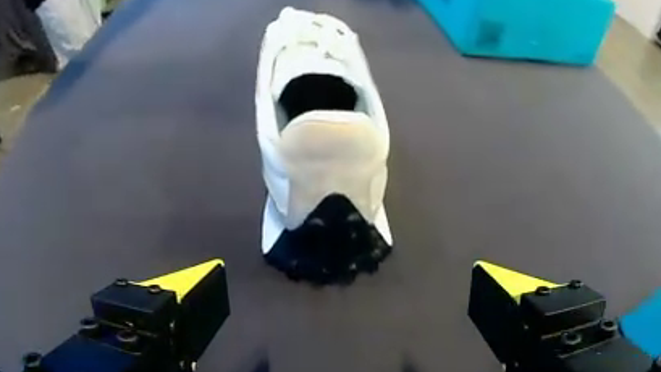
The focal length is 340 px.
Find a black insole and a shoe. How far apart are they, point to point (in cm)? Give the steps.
Black insole: at (307, 93), depth ≈ 23.4 cm
Shoe: at (322, 126), depth ≈ 16.6 cm
Difference in the image plane ≈ 3.1 cm
Depth difference = 23.4 - 16.6 = 6.8 cm
Straight-line distance = sqrt(difference in the image plane^2 + depth difference^2) = sqrt(3.1^2 + 6.8^2) = 7.5 cm
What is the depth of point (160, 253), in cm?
22.3
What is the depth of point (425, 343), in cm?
19.4
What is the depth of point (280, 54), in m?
0.242
